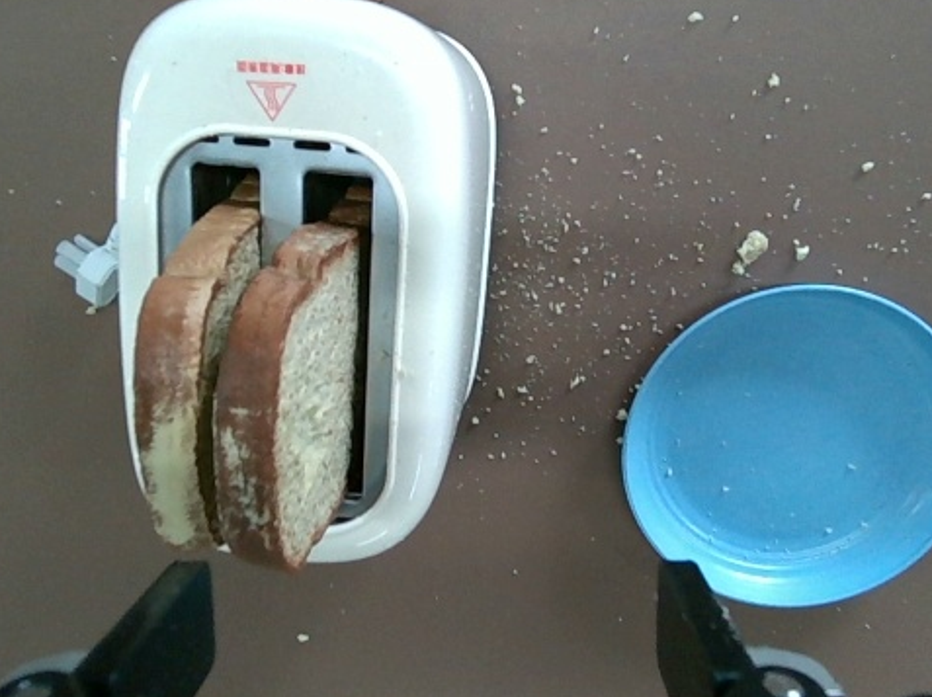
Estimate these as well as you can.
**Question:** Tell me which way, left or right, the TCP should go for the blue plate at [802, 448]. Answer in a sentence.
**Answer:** The lateral correction needed for the blue plate at [802, 448] is to the right.

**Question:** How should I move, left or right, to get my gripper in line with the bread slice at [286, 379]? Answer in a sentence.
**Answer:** In the photo, the bread slice at [286, 379] is found to the left of the gripper.

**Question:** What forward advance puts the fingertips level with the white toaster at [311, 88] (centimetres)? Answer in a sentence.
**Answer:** Looking down the gripper's axis, the fingertips are behind the white toaster at [311, 88] by 10.5 centimetres.

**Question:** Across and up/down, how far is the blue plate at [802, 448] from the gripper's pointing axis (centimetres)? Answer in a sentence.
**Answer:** It's 19.8 centimetres to the right and 5.5 centimetres down in the gripper's frame.

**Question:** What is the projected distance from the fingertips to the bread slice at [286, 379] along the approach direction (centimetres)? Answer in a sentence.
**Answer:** Ignoring sideways offset, the bread slice at [286, 379] is ahead of the fingertips along the tool axis by 6.1 centimetres.

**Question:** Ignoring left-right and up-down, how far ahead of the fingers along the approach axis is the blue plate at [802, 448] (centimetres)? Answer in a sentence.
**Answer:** The remaining forward travel before the fingers are even with the blue plate at [802, 448] is 27.9 centimetres.

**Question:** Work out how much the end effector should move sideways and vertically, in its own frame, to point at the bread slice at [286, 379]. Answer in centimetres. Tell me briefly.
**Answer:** Go 4.8 centimetres to the left and 3.1 centimetres up.

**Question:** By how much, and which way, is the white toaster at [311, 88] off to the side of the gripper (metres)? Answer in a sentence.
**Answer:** Relative to the jaws, the side-to-side position of the white toaster at [311, 88] is 0.049 metres to the left.

